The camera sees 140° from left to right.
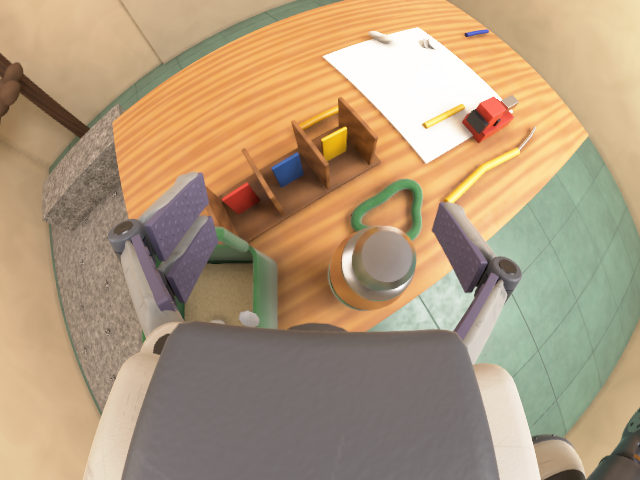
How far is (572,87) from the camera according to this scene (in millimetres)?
1170

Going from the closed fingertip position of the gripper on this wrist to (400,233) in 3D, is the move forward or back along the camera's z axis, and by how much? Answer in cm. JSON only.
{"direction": "forward", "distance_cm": 3.8}

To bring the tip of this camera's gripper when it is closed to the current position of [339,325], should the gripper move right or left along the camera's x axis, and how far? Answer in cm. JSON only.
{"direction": "right", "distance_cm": 3.2}

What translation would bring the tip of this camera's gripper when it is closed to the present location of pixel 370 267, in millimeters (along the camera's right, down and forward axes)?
(31, 32, 33)

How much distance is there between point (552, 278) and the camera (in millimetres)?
1096

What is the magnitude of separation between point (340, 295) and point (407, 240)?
98 millimetres

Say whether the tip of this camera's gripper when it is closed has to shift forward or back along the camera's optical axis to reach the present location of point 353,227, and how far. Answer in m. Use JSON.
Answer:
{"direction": "forward", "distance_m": 0.326}

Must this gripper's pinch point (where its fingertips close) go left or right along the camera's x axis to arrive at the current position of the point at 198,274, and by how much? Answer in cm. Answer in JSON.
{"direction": "left", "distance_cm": 6.2}

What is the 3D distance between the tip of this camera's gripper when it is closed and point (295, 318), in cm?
35.3

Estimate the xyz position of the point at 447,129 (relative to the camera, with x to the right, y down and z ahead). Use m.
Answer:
(0.286, -0.248, 0.504)

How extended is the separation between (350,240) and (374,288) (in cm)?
4.6

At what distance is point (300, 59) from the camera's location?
582 mm

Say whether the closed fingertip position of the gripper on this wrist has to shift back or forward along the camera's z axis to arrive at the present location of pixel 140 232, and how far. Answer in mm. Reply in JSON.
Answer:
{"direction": "back", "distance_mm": 52}

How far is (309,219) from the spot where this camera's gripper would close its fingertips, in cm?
35.3

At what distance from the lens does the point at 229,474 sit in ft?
0.04

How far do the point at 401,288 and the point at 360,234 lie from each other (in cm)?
5.2

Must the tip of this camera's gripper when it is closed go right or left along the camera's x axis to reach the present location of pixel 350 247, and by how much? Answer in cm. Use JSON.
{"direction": "right", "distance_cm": 2.1}

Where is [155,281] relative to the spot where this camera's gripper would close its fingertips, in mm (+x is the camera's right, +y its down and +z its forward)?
(-45, 26, -72)

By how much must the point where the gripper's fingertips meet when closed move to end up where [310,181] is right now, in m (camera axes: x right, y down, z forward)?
(-0.020, -0.097, 0.360)

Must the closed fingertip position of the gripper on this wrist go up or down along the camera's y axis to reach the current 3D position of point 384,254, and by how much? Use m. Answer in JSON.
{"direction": "down", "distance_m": 0.024}
